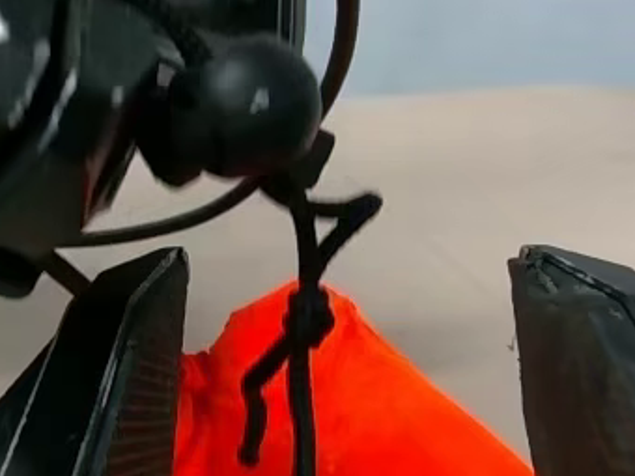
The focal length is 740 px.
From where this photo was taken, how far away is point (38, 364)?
7.2 centimetres
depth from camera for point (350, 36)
17.3 centimetres
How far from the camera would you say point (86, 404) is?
6.6 centimetres
